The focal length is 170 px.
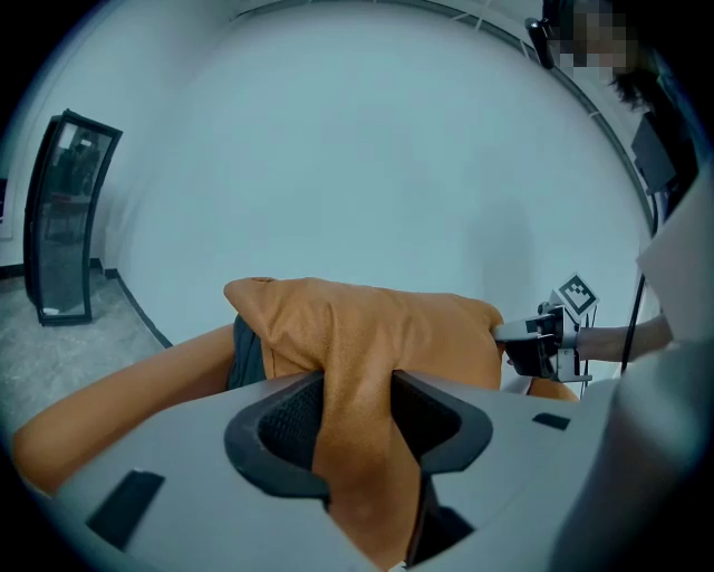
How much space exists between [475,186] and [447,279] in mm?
343

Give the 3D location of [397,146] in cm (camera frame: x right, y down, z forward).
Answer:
(13.3, -45.6, 45.2)

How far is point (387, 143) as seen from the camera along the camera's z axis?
0.452 m

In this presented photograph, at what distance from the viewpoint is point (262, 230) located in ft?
1.667

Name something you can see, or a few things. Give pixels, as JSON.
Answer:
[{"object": "orange fabric", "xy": [357, 436]}]

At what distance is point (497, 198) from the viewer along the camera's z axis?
0.452 metres

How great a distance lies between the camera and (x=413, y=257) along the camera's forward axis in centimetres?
49.4

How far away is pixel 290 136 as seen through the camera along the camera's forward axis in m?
0.462

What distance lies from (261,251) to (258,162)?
33.9 centimetres

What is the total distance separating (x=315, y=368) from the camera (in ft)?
0.308

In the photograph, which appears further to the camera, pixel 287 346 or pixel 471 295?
pixel 471 295

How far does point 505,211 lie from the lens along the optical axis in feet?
1.494

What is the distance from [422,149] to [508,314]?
2.164ft

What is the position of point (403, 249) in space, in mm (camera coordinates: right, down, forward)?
(139, -110, 493)

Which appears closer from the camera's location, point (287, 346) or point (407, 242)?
point (287, 346)

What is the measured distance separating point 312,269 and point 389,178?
376mm

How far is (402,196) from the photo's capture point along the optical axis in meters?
0.474
